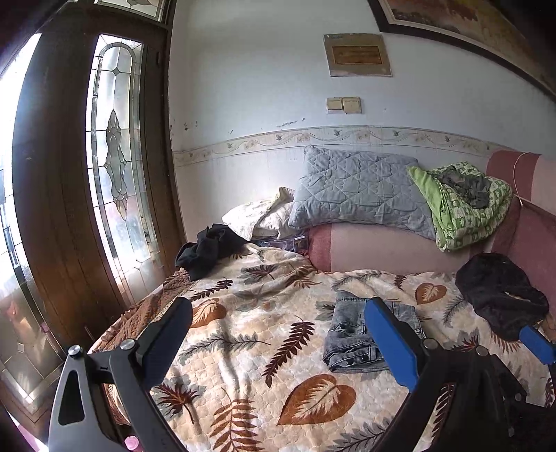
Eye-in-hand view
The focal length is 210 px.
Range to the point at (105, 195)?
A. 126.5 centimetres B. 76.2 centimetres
B.
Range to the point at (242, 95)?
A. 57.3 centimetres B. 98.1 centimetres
B.
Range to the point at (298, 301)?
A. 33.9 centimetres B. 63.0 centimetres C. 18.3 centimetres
B.
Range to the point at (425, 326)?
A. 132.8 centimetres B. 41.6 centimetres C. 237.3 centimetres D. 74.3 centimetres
B.
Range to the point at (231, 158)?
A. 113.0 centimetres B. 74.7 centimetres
A.
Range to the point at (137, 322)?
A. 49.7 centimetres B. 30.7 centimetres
A.
